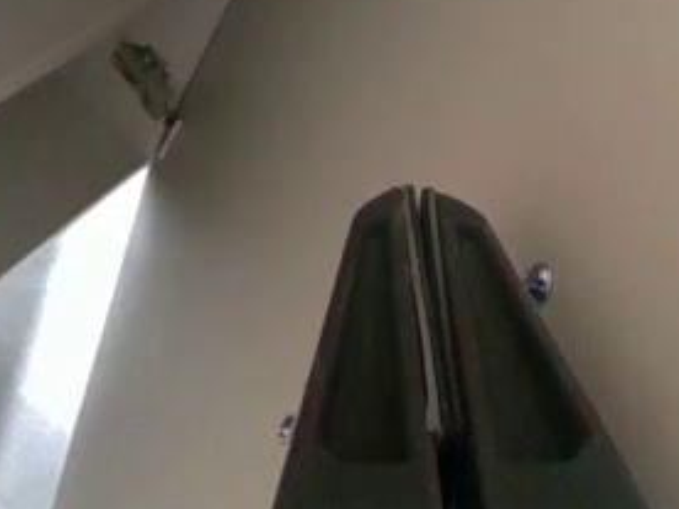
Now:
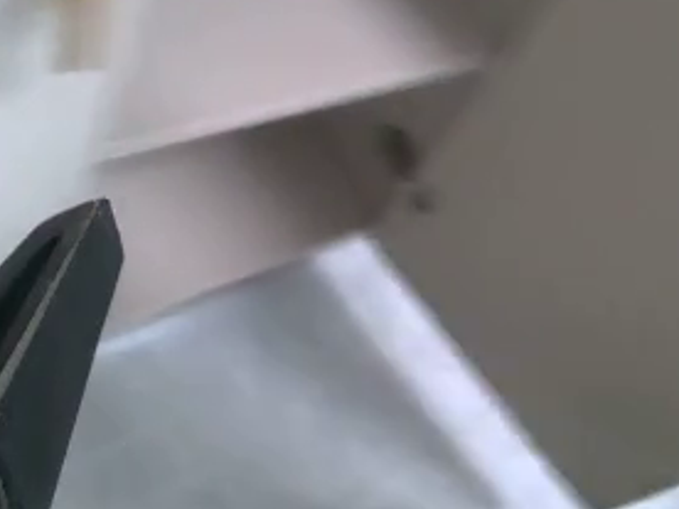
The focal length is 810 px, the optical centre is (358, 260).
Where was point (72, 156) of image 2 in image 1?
out of view
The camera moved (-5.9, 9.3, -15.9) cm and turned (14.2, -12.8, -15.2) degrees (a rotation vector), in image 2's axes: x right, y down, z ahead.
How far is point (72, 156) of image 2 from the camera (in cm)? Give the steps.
Same point in image 1: out of view, so can't triangulate
Estimated depth ≈ 44.7 cm
